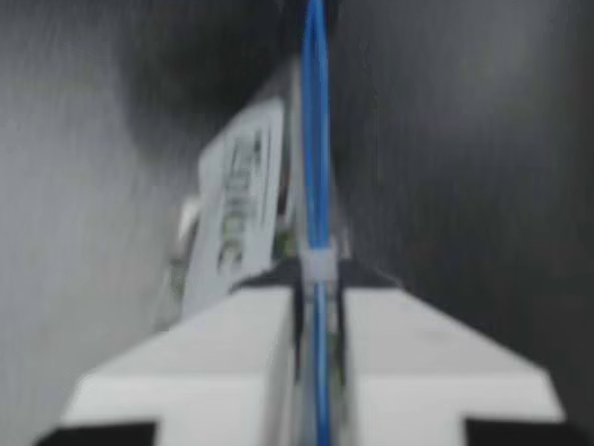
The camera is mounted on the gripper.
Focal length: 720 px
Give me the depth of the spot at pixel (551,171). Depth: 32.6 centimetres.
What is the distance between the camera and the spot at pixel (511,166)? 32.4 centimetres.
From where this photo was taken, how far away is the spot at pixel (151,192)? 29.6 centimetres, roughly.
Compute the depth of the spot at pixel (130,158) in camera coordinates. The spot at pixel (130,158) sits about 29.8 centimetres away.
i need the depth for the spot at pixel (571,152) 33.0 centimetres or so.
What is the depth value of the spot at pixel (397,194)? 31.2 centimetres, roughly.
